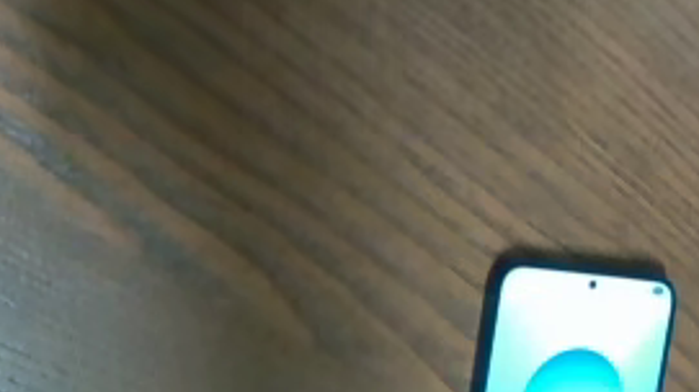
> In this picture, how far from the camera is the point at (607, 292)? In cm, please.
The camera is 28.5 centimetres from the point at (607, 292).
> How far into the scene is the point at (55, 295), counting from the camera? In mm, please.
Estimated at 231 millimetres.
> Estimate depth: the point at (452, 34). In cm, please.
Approximately 27.0 centimetres.
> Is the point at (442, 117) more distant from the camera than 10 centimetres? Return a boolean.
true
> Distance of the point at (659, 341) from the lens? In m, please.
Approximately 0.294 metres.
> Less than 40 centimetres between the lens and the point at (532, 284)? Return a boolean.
true
